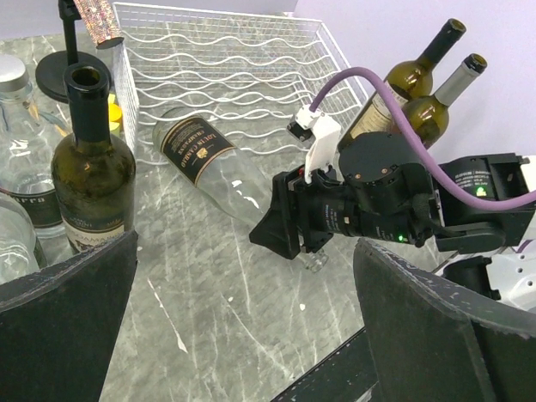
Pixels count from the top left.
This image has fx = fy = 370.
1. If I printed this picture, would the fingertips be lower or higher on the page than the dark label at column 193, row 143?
Lower
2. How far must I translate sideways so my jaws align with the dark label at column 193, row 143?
Left by 8 cm
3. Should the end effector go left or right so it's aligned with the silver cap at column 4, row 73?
Left
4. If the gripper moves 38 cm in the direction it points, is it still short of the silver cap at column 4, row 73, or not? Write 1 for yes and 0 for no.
0
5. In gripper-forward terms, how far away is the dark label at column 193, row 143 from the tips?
Approx. 28 cm
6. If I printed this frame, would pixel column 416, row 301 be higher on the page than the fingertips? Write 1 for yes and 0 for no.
0
